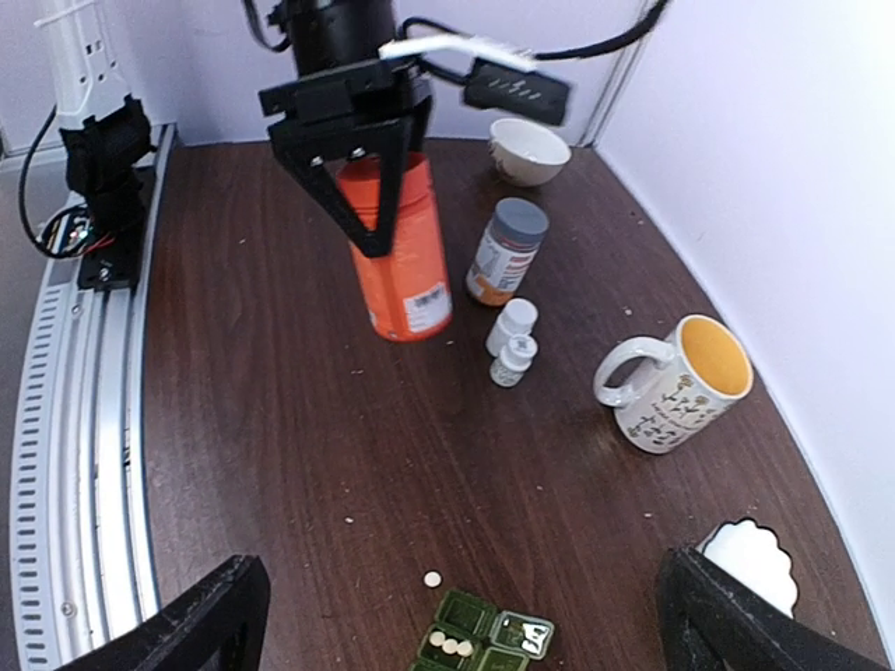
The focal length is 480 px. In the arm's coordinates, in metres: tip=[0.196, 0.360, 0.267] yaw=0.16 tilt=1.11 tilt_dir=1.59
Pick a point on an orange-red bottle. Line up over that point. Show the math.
Orange-red bottle: pixel (406, 285)
Spot straight below the gripper: (371, 631)
Offset right in the picture: about -0.006 m, ignoring height (the point only appears right of the landing spot because of the viewpoint)
Offset up in the picture: about 0.177 m
Picture right, in the arm's axes = (cos(yaw), sin(yaw)) = (cos(0.16), sin(0.16)) = (0.987, 0.159)
Picture up, in the arm's axes = (-sin(yaw), cos(yaw)) = (-0.159, 0.987)
Move = offset right * picture right + offset up * picture up = -0.006 * (0.987, 0.159) + 0.177 * (-0.159, 0.987) = (-0.034, 0.174) m
New position = tip + move = (0.196, 0.360) + (-0.034, 0.174) = (0.162, 0.534) m
Length of the move = sqrt((-0.034)^2 + 0.174^2) = 0.177 m
Already lined up (within 0.02 m)? 0.177 >= 0.02, so no
